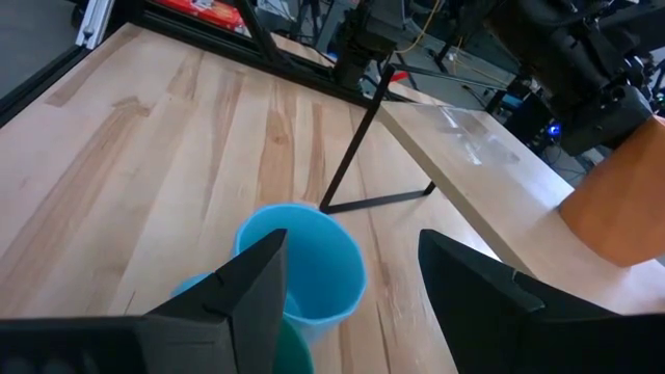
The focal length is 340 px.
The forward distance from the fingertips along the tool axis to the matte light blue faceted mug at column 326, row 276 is 4.5 in.
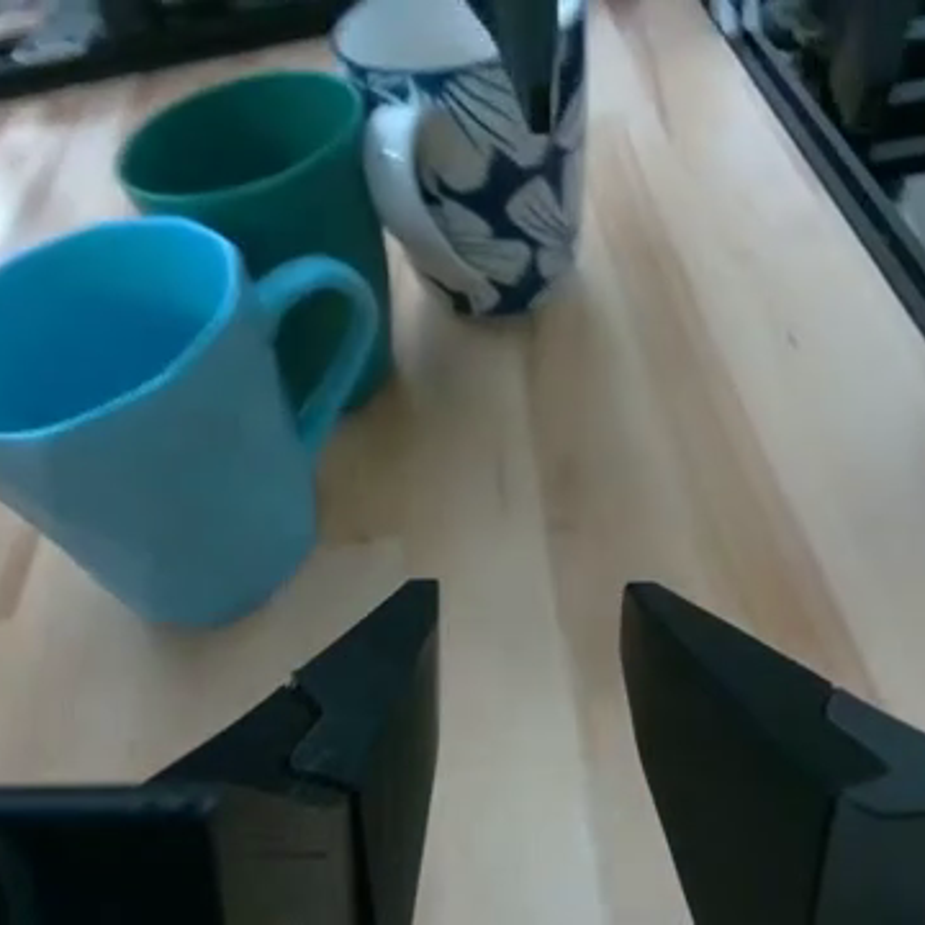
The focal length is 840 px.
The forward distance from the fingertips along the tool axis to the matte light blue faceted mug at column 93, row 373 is 6.1 in.
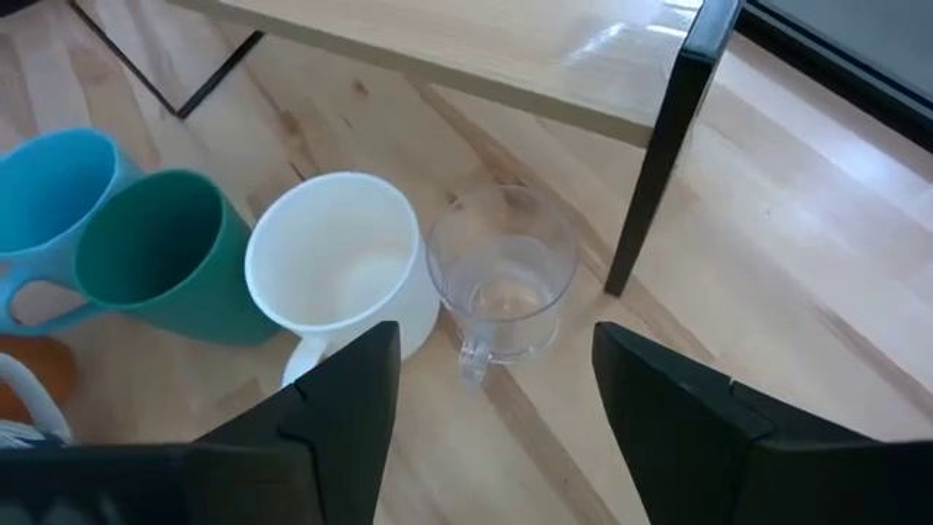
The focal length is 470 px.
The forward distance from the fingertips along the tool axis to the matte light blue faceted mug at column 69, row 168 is 7.5 in.
